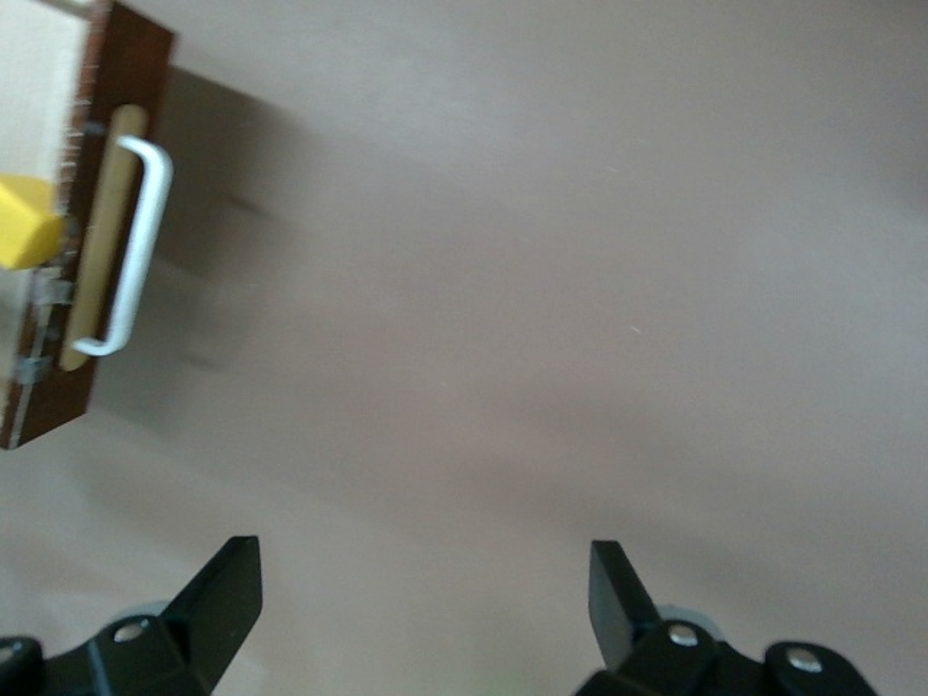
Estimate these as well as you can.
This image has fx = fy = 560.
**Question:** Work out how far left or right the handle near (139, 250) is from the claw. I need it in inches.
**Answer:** left by 9 in

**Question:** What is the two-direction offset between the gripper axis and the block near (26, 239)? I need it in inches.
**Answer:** left by 12 in, then up by 4 in

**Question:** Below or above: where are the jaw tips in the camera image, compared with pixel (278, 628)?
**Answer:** above

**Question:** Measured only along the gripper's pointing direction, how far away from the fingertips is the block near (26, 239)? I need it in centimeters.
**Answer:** 24 cm

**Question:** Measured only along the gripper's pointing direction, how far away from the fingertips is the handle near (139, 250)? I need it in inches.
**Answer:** 10 in

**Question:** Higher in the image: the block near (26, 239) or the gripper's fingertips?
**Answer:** the block near (26, 239)

